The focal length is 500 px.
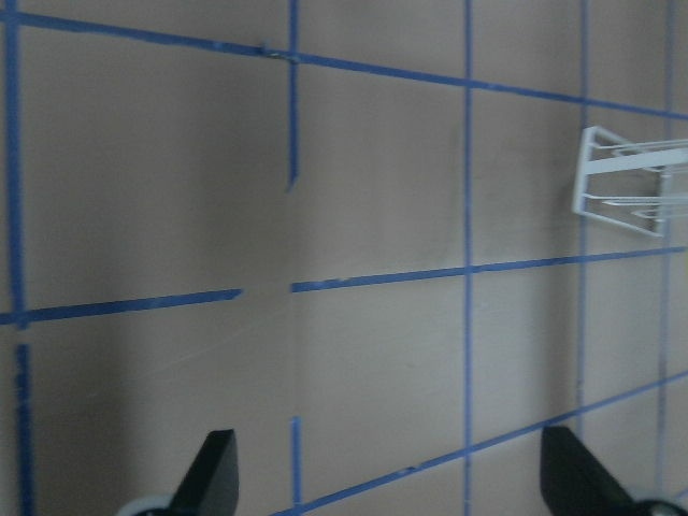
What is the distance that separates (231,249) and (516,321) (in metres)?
0.421

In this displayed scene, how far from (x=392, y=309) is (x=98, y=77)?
38.0 centimetres

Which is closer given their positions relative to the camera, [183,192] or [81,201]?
[81,201]

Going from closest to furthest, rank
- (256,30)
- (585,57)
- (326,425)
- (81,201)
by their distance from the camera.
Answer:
(81,201) → (256,30) → (326,425) → (585,57)

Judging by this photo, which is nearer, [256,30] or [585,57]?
[256,30]

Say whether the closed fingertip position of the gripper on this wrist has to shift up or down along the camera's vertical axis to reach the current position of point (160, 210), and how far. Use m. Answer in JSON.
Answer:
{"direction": "up", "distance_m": 0.103}

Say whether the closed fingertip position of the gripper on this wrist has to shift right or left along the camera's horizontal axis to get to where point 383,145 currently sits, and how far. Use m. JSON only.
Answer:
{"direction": "right", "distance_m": 0.029}

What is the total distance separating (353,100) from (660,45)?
642 mm

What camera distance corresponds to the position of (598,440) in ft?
2.666

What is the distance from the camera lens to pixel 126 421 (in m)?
0.445

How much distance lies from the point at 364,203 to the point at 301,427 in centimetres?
25.5

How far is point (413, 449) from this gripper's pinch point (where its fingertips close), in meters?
0.492

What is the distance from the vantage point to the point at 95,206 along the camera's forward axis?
1.403ft

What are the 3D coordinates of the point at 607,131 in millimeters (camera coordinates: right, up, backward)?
(410, 202, -782)

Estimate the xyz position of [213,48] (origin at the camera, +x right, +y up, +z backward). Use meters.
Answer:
(-0.127, 0.201, -0.474)

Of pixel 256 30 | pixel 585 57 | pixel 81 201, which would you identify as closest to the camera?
pixel 81 201

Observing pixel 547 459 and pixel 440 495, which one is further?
pixel 440 495

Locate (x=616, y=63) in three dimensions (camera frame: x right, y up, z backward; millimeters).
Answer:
(429, 313, -792)

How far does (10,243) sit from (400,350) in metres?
0.409

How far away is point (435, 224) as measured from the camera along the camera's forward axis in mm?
620

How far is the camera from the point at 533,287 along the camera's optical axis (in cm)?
71.7

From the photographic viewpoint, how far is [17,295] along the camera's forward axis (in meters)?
0.401

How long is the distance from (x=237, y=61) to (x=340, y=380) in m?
0.349

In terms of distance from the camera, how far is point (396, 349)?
595mm

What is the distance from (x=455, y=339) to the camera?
0.643 metres

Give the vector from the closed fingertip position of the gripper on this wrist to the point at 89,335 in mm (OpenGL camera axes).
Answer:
(-234, -8, -268)

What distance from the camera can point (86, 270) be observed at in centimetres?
42.6
